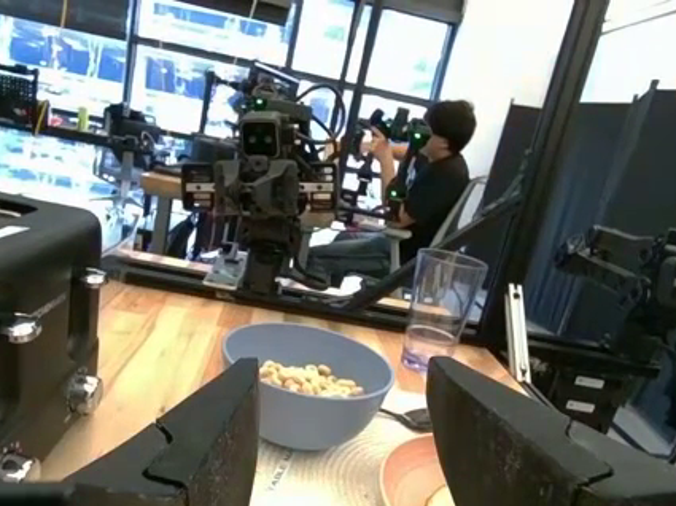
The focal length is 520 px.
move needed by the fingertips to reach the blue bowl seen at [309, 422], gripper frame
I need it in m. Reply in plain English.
0.002 m left, 0.171 m down and 0.238 m forward in the hand's frame.
